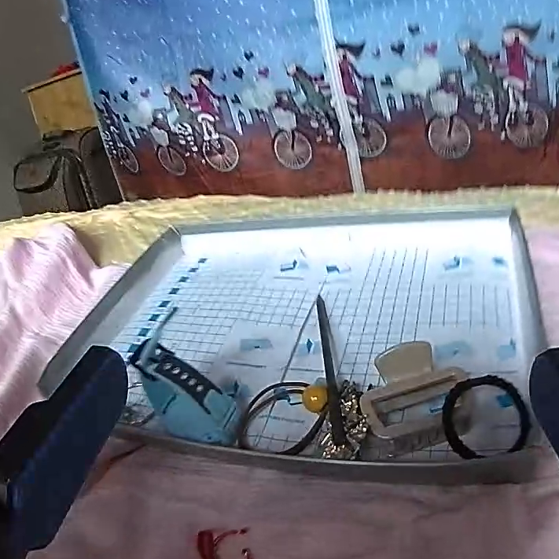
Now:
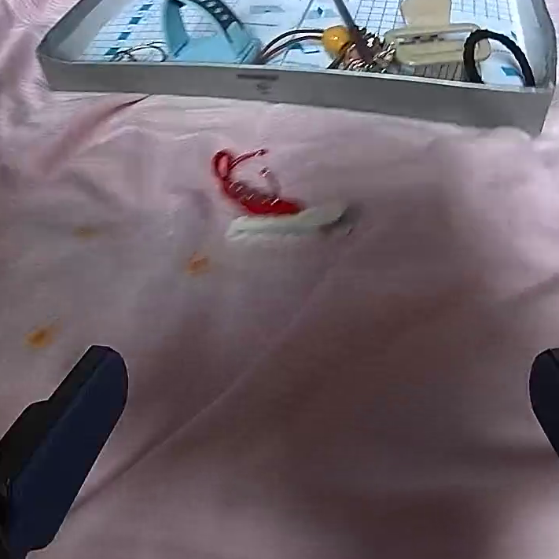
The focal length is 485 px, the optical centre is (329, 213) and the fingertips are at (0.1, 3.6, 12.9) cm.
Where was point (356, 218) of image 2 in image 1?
out of view
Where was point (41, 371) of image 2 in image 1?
out of view
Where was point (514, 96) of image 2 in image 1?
[496, 464]
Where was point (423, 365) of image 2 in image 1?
out of view
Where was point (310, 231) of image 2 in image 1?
out of view
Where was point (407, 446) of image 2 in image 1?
out of view
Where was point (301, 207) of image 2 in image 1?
out of view
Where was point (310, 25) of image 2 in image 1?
[295, 372]
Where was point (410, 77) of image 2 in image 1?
[381, 462]
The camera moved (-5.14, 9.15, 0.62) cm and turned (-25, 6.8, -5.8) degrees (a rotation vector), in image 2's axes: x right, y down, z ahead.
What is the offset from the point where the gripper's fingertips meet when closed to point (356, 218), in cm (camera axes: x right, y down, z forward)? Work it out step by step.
In image 1: out of view, so can't triangulate
Depth ≈ 21.7 cm
Right of the camera = (x - centre x) · depth / focal length = (356 - 329) · 21.7 / 485 = 1.2 cm
Down from the camera = (y - centre y) · depth / focal length = (218 - 213) · 21.7 / 485 = 0.2 cm
From the fingertips = (right, down, depth) - fingertips = (1.2, 0.2, 21.7) - (0.1, 3.6, 12.9) = (1.1, -3.4, 8.8) cm
Would the fingertips close on that exact spot? no
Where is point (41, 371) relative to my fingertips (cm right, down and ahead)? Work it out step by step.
In image 1: out of view, so can't triangulate
Depth ≈ 14.0 cm
Right of the camera ≈ -10.0 cm
Down from the camera ≈ 5.5 cm
From the fingertips = (right, down, depth) - fingertips = (-10.0, 5.5, 14.0) - (0.1, 3.6, 12.9) = (-10.1, 1.9, 1.1) cm
Would the fingertips close on that exact spot? no
